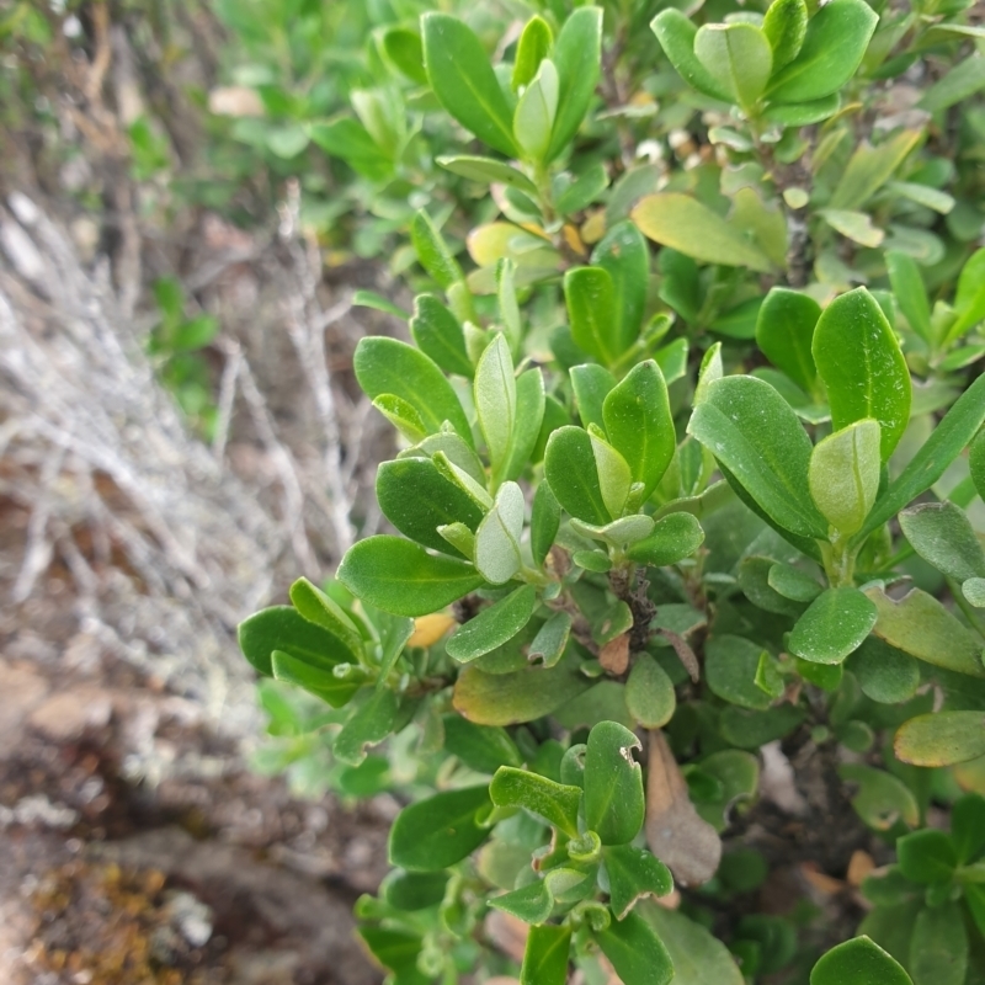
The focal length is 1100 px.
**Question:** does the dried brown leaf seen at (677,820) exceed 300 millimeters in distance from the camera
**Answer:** Nope.

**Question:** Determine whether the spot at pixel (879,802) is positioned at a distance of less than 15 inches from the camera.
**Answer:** Yep.

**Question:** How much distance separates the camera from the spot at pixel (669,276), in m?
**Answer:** 0.245 meters, roughly.

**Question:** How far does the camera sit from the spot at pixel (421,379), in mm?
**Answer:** Approximately 207 millimeters.

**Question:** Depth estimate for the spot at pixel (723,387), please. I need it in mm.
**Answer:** Its depth is about 183 millimeters.

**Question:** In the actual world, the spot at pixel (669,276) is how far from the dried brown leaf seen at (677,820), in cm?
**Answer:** I get 11.6 centimeters.

